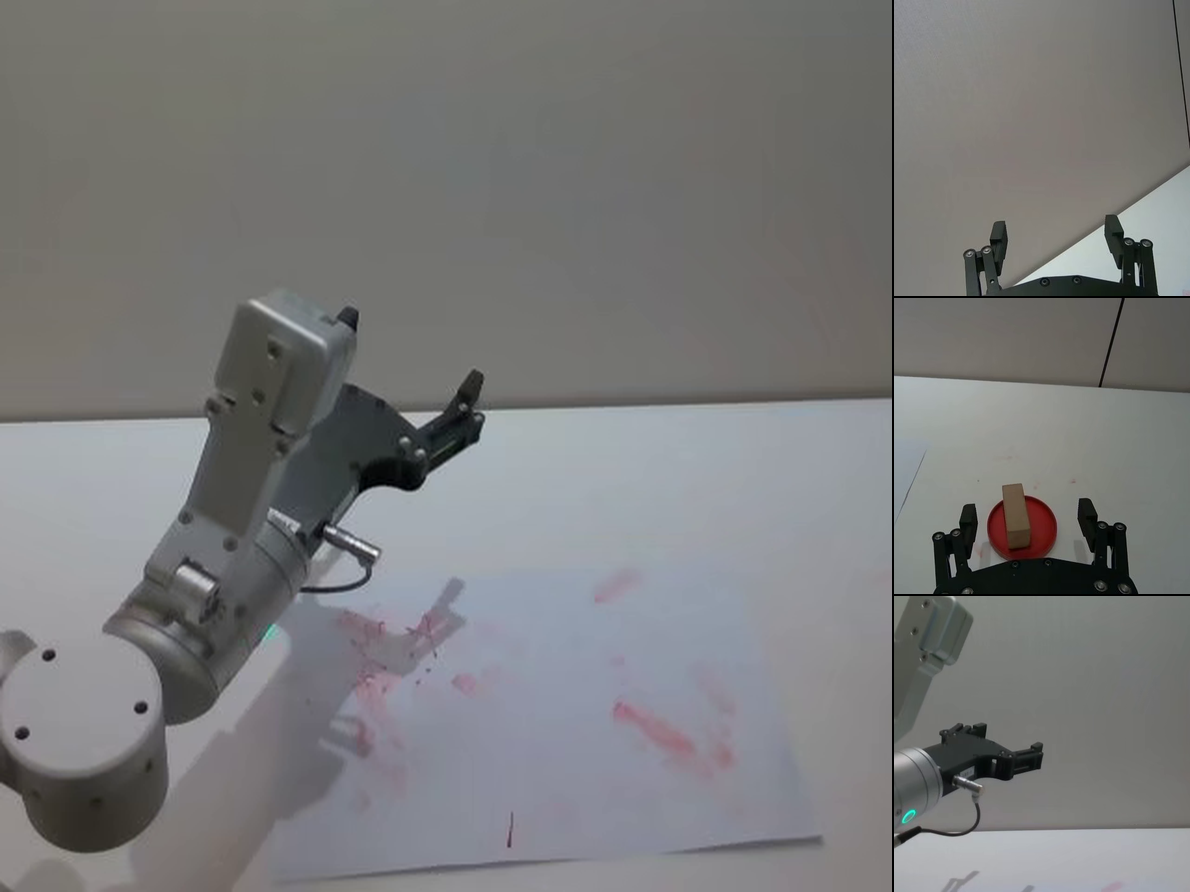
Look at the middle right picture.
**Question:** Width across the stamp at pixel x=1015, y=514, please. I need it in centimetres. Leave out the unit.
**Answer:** 1.9

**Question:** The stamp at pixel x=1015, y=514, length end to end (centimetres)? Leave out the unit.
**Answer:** 5.9

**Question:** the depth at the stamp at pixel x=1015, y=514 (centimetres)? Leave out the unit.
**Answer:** 20.7

